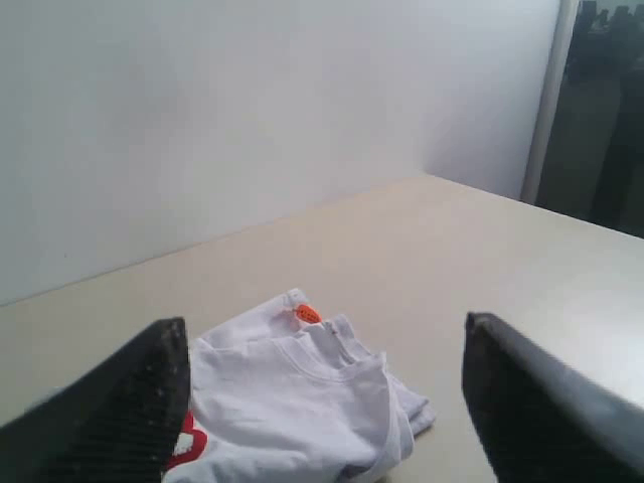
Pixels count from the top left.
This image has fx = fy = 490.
Input: If I'm looking through this camera, how far away is the shirt at (303, 413), in centimeters? A rough figure will do. Reply in plain English.
Output: In camera coordinates, the shirt at (303, 413) has a depth of 45 cm.
Input: Give the depth of the spot at (33, 363) relative to the camera. Report lengths in centimeters. A rough figure will do. Reply in plain English.
Output: The spot at (33, 363) lies at roughly 53 cm from the camera.
Input: Tell me the distance from the viewpoint to the spot at (325, 195). Report lengths in centimeters. A rough figure will do. Reply in plain English.
Output: The spot at (325, 195) sits 95 cm from the camera.
Input: So which is further, the spot at (460, 301) or the spot at (564, 133)? Reply in plain English.
Output: Of the pair the spot at (460, 301) and the spot at (564, 133), the one farther out is the spot at (564, 133).
Input: what is distance of the spot at (640, 57) to the camera
Report lengths in centimeters. A rough figure will do. Reply in plain English.
Output: The spot at (640, 57) lies at roughly 144 cm from the camera.
